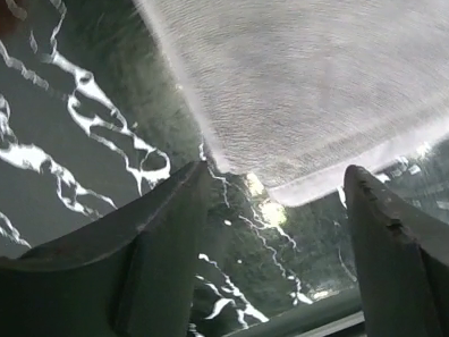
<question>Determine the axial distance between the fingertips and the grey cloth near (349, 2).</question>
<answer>11 cm</answer>
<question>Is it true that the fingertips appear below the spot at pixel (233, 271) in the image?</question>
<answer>no</answer>
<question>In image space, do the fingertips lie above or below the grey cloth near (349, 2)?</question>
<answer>below</answer>
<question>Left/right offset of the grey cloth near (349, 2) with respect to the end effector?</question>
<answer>right by 4 cm</answer>
